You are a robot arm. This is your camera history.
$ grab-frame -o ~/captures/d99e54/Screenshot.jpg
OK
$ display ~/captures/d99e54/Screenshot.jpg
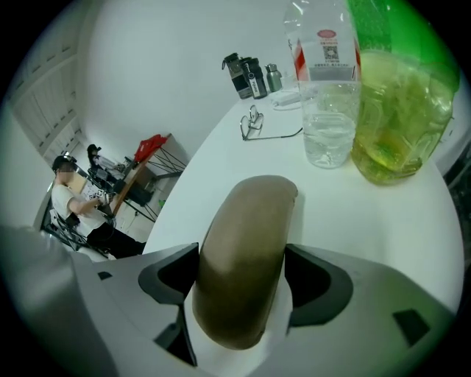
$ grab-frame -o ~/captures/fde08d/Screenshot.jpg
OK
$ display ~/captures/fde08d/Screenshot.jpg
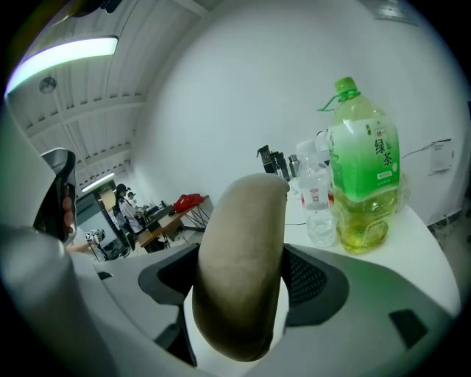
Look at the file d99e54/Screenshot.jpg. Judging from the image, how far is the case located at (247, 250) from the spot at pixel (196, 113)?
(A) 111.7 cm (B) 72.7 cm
(A) 111.7 cm
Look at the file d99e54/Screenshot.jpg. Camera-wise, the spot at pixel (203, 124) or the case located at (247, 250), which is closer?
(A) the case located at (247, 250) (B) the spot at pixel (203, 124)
(A) the case located at (247, 250)
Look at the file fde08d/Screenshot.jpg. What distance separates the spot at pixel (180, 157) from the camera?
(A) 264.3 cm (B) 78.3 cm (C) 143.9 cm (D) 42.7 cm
(C) 143.9 cm
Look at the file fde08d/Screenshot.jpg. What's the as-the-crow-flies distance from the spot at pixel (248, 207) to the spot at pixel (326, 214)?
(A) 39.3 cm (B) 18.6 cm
(B) 18.6 cm
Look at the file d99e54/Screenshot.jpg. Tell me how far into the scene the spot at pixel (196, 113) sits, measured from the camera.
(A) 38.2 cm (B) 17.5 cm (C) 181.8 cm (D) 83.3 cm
(D) 83.3 cm
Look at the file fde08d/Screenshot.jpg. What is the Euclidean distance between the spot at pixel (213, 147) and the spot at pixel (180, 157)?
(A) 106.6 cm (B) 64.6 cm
(B) 64.6 cm
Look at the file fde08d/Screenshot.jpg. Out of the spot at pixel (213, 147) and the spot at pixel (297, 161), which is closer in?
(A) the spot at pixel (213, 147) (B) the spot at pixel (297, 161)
(B) the spot at pixel (297, 161)
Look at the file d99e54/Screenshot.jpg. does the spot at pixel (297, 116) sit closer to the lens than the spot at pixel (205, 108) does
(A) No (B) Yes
(B) Yes
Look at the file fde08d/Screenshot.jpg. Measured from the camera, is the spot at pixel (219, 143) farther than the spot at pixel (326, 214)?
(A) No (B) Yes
(B) Yes
